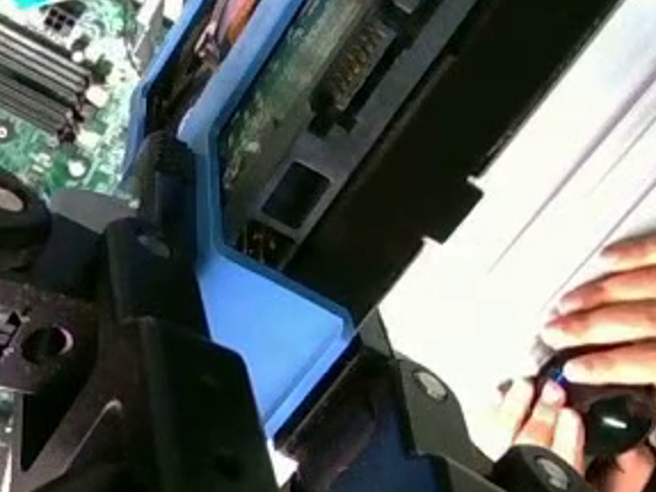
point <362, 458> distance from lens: 12.4cm
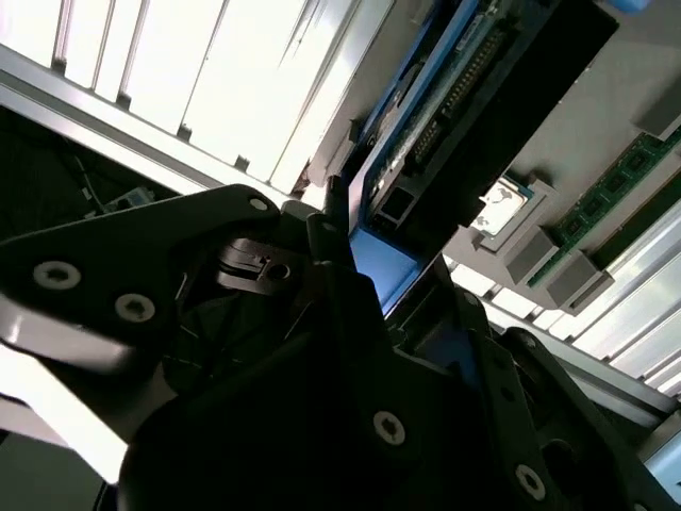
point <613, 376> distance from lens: 34.3cm
